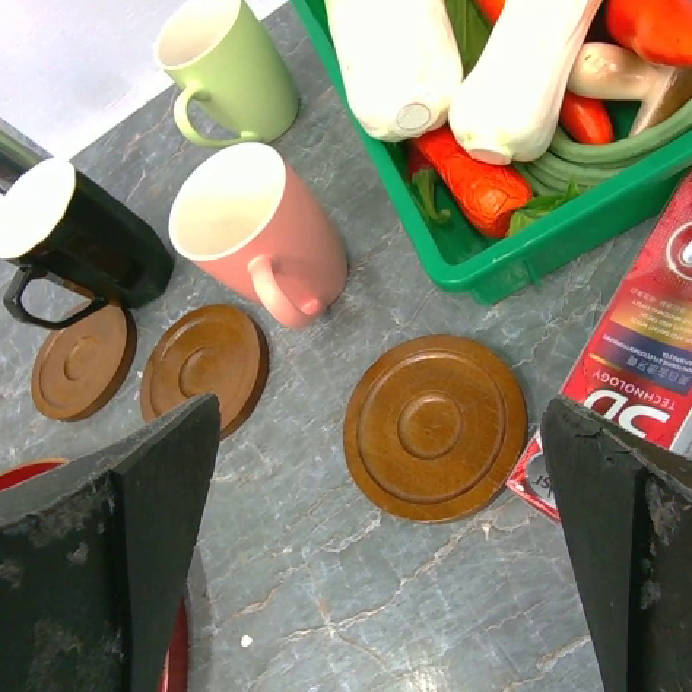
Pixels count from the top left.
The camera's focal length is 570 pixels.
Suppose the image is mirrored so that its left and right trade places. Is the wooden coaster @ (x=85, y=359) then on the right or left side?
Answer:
right
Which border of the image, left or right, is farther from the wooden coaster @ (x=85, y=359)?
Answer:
right
